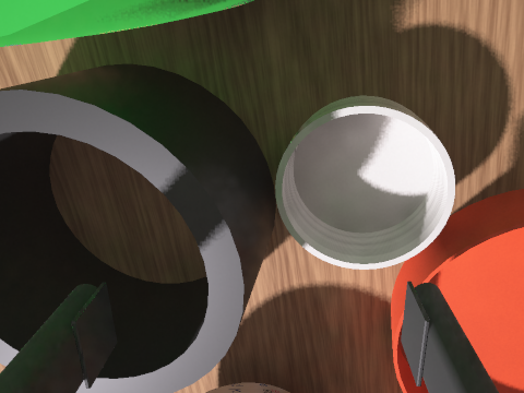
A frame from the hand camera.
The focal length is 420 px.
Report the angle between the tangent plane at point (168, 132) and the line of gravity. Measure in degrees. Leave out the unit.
0
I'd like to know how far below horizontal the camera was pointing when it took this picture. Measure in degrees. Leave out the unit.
63
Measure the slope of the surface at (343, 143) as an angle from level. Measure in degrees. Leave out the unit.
0
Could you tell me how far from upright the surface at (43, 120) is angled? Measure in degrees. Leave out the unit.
90
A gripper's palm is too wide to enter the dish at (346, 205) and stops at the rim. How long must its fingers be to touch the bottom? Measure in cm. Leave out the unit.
1.8
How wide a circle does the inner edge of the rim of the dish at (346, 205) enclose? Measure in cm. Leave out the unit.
4.7
